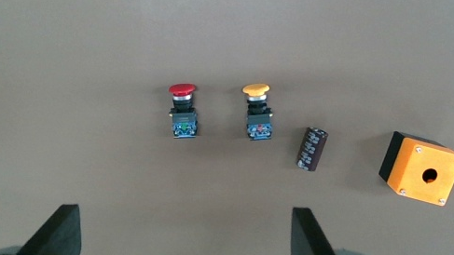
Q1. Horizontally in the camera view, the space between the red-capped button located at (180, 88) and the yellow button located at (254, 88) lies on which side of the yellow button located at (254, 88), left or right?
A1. Left

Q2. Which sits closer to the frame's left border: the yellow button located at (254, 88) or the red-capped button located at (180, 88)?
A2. The red-capped button

